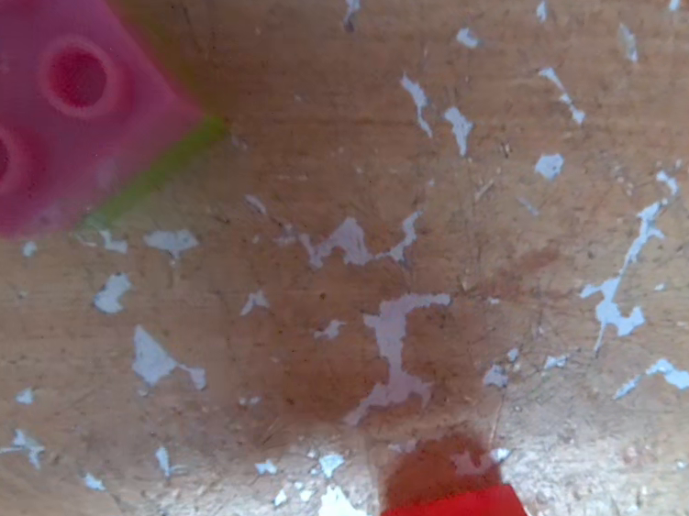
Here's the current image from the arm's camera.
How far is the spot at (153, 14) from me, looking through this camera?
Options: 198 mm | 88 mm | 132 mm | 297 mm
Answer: 132 mm
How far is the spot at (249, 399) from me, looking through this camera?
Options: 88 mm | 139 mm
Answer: 139 mm
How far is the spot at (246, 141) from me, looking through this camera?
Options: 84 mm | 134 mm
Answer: 134 mm
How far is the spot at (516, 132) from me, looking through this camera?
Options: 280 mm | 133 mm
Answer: 133 mm
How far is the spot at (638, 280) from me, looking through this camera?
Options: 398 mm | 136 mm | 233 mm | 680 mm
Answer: 136 mm
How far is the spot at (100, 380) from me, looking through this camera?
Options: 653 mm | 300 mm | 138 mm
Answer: 138 mm
